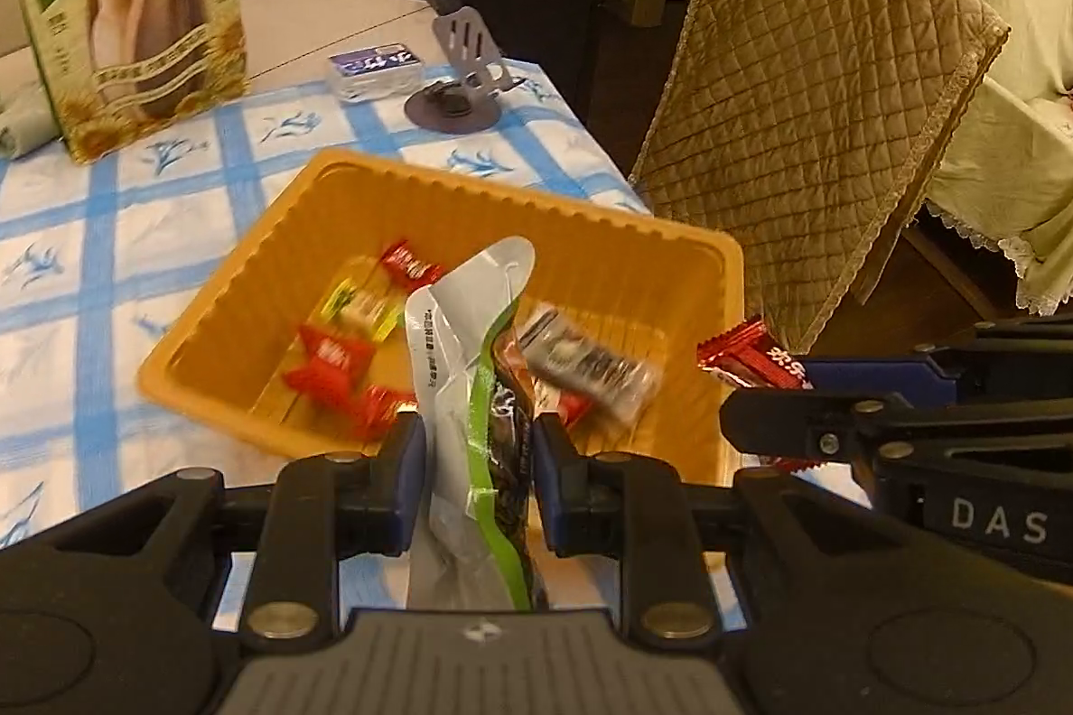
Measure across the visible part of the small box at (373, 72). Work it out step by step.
True size: about 9.1 cm
Endpoints: (328, 81), (423, 63)
Apparent size = sqrt((423 - 328)^2 + (81 - 63)^2) = 97 px
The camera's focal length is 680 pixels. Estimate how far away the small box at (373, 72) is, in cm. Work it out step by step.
Depth = focal length * true size / apparent size = 680 * 9.1 / 97 = 63.8 cm
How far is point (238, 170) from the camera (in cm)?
52.5
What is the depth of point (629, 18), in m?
2.806
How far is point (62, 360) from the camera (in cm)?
36.6
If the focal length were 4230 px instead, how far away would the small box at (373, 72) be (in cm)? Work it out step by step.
Depth = focal length * true size / apparent size = 4230 * 9.1 / 97 = 396.8 cm
